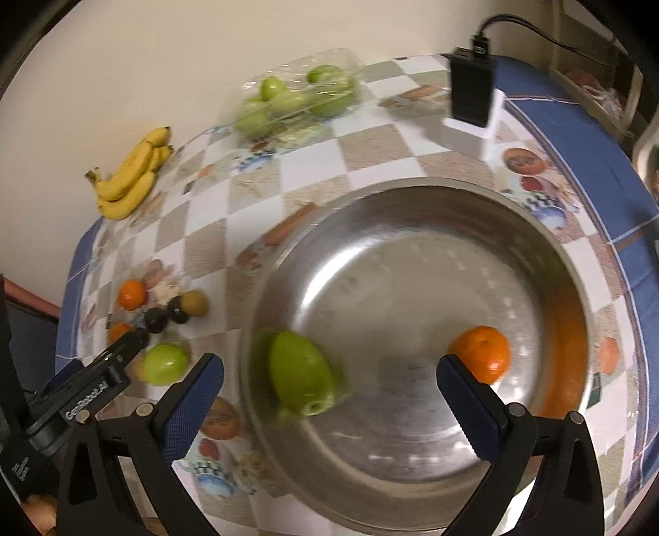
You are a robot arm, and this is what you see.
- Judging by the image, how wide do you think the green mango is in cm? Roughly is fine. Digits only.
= 4
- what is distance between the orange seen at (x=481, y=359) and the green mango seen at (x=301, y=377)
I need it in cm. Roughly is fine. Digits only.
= 10
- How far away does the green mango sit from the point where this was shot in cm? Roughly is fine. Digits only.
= 14
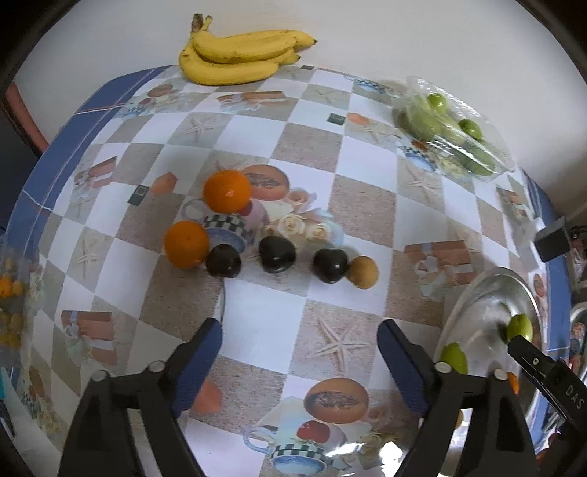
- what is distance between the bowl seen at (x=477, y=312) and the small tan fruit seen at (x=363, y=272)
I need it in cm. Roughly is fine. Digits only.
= 15
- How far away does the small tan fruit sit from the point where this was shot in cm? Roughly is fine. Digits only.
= 16
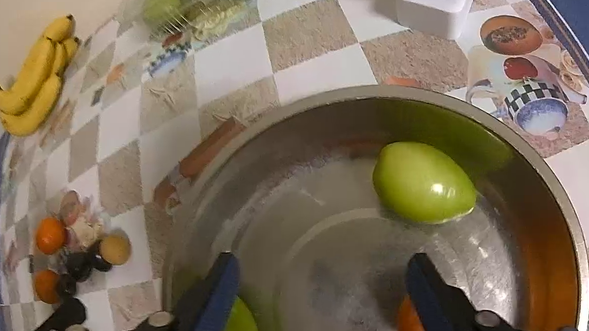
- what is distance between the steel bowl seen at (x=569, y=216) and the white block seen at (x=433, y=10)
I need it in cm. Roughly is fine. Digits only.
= 15
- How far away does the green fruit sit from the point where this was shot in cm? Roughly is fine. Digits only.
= 14
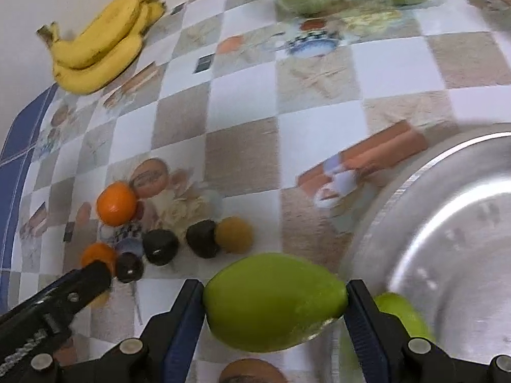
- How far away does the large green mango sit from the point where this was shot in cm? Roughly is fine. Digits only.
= 10
